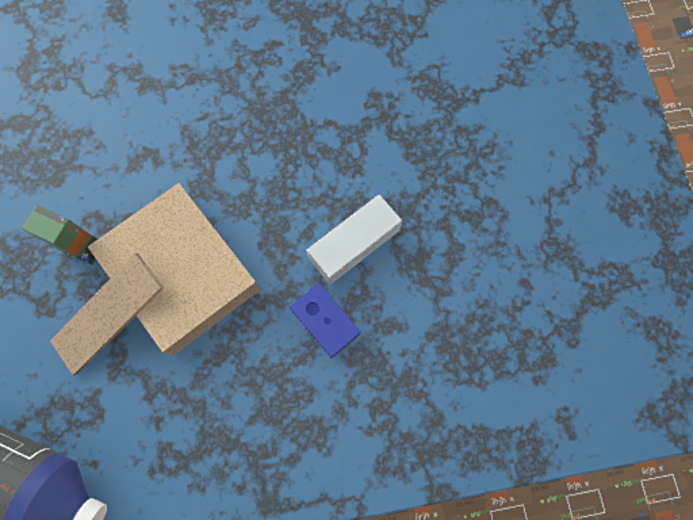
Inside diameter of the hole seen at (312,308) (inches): 0.5
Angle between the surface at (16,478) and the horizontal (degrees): 24
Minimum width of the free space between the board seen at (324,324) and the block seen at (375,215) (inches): 0.4
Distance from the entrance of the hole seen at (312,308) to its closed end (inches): 0.2
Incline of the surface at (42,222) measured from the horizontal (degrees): 0
